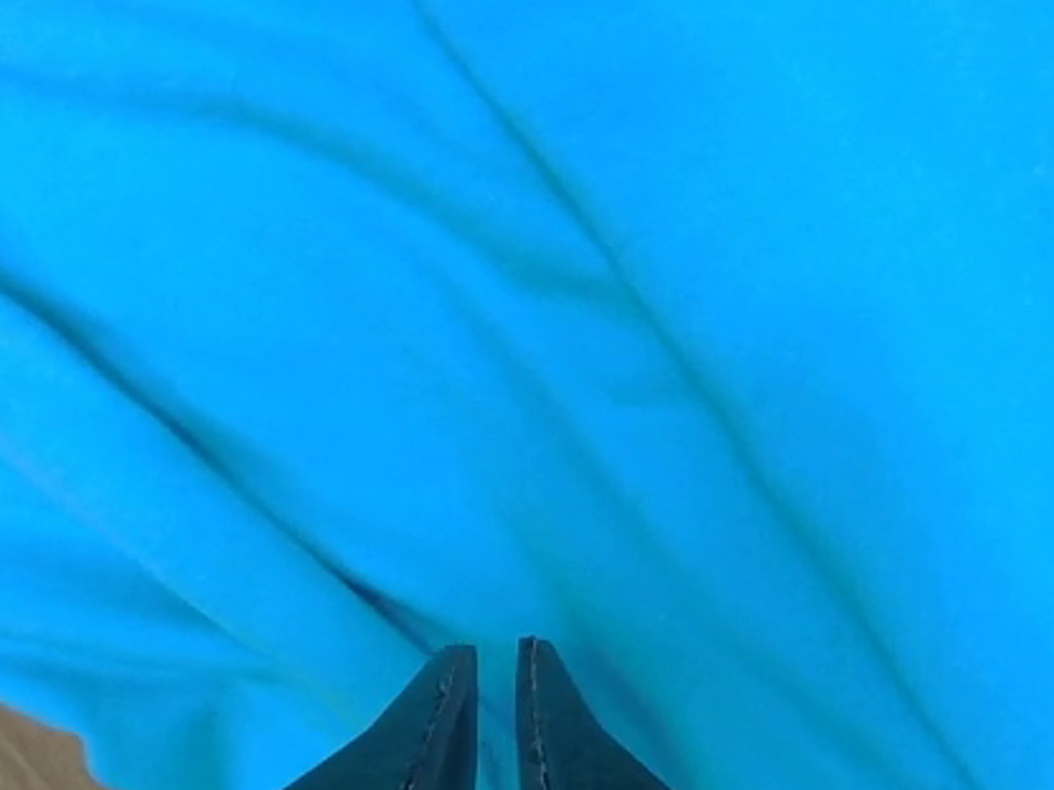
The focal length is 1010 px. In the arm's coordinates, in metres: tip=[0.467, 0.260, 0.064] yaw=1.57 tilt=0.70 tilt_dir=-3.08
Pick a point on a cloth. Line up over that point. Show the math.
Cloth: pixel (788, 318)
Spot straight below the gripper: (508, 625)
Gap right in the picture: about 0.045 m
Gap up in the picture: about 0.050 m
Picture right, in the arm's axes = (cos(yaw), sin(yaw)) = (cos(1.57), sin(1.57)) = (0.001, 1.000)
Picture up, in the arm's axes = (-sin(yaw), cos(yaw)) = (-1.000, 0.001)
Move = gap right * picture right + gap up * picture up = 0.045 * (0.001, 1.000) + 0.050 * (-1.000, 0.001) = (-0.050, 0.045) m
Goal = tip + move = (0.467, 0.260) + (-0.050, 0.045) = (0.417, 0.305) m
Length of the move = sqrt((-0.050)^2 + 0.045^2) = 0.067 m
Lined up already (within 0.02 m)? 0.067 >= 0.02, so no
